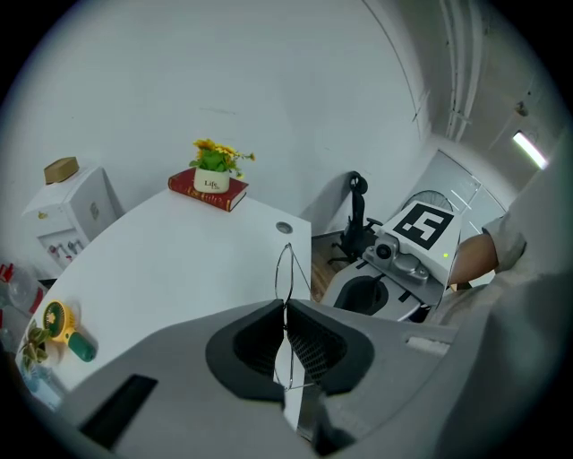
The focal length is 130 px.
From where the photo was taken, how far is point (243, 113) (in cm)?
49.9

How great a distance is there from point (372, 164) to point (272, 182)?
4.117ft

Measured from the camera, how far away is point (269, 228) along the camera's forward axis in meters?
0.488

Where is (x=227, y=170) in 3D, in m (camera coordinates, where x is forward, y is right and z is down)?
(0.428, -0.207, -0.211)

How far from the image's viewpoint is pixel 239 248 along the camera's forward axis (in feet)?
1.215

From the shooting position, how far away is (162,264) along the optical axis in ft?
0.799

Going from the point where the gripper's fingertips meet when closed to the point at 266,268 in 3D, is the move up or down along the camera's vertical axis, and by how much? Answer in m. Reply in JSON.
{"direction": "down", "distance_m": 0.049}

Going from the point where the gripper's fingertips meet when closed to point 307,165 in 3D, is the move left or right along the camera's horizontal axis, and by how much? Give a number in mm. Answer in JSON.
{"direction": "right", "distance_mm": 143}

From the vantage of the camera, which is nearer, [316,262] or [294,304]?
[294,304]

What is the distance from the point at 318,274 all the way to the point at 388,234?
1.499 meters

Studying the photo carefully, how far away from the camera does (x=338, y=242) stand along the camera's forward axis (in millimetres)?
2034

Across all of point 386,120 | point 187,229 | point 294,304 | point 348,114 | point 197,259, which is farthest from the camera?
point 386,120

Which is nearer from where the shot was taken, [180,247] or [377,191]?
[180,247]

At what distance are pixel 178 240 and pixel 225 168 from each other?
0.269 m

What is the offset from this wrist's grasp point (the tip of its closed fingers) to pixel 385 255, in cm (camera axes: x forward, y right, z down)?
(1.9, 10.1, -2.6)

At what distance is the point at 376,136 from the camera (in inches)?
41.06

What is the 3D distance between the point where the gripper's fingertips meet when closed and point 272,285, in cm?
23.6

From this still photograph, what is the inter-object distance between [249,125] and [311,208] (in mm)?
945

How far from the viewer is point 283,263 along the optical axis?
0.392 meters

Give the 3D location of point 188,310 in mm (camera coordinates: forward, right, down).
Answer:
(208, -194, 157)

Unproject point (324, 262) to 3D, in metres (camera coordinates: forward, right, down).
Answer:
(1.697, 0.487, 0.407)

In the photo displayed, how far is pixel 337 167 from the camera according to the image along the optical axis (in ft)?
3.613

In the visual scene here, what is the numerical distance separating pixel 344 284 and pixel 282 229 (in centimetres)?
38.5

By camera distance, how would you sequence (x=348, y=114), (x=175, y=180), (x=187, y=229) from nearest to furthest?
(x=187, y=229), (x=175, y=180), (x=348, y=114)

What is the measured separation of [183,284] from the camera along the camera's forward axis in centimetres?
24.0

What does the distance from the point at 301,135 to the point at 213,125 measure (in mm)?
508

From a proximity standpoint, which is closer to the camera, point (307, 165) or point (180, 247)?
point (180, 247)
